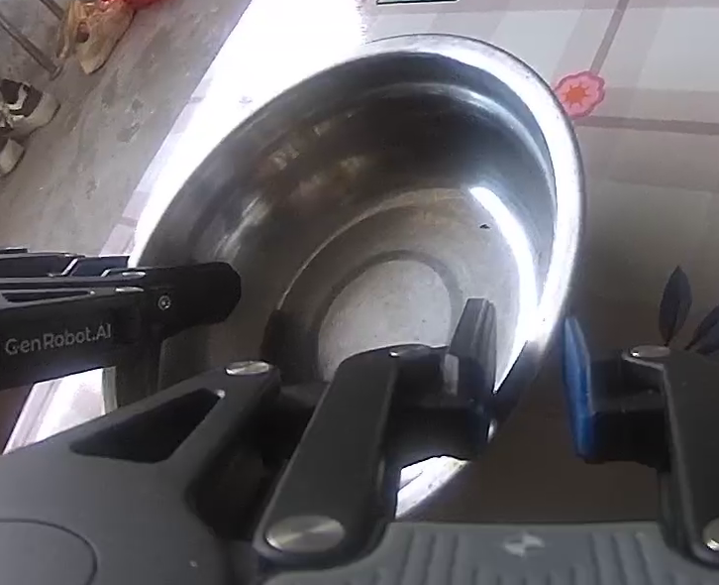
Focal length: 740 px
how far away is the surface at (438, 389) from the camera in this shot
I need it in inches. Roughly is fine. Roughly 4 inches.
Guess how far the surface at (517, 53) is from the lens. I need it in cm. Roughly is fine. Its depth is about 26 centimeters.
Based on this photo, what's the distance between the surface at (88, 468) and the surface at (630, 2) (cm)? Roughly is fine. roughly 24 centimeters
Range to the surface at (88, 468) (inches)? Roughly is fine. The camera is 3 inches from the surface at (88, 468).
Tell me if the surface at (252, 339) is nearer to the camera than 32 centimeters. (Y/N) Y.
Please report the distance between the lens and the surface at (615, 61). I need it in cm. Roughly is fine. Close to 23 centimeters.
